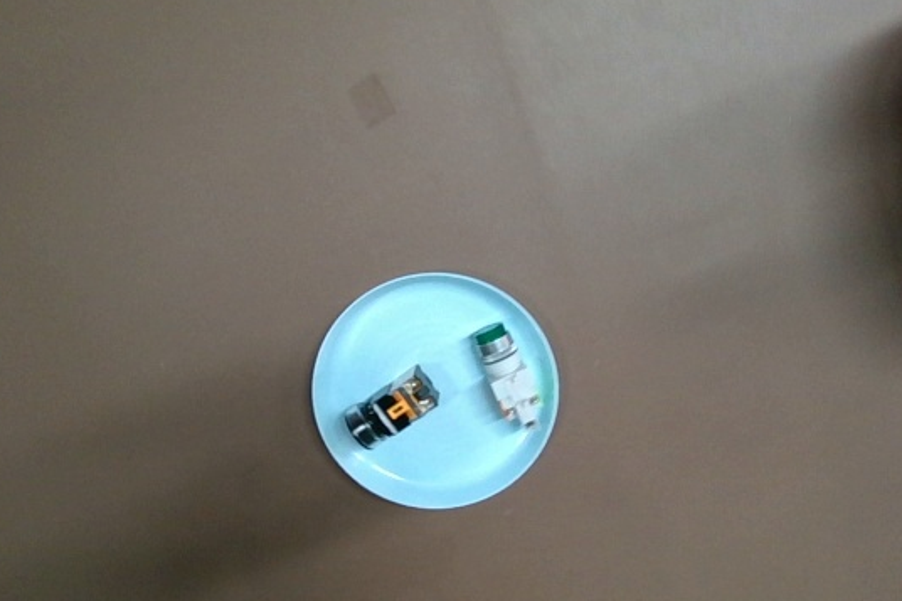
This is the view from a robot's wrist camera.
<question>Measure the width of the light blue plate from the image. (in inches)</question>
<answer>About 7.3 in, judging by the image.</answer>
